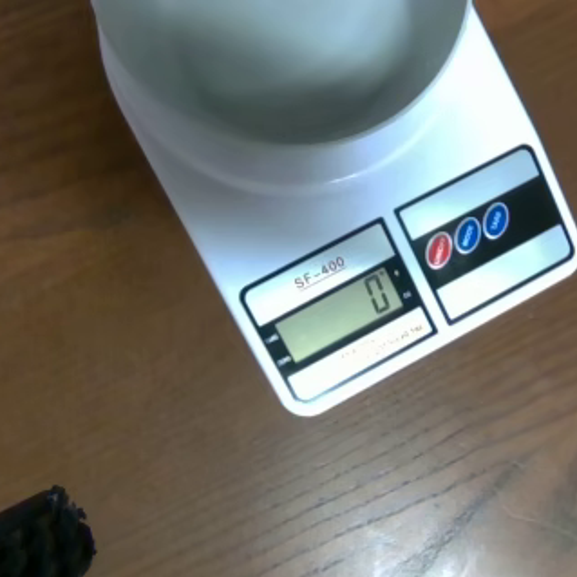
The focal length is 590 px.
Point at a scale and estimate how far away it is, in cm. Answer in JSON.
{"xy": [494, 145], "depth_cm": 25.3}
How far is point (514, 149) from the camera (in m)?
0.254
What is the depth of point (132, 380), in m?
0.253
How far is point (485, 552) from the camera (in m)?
0.275
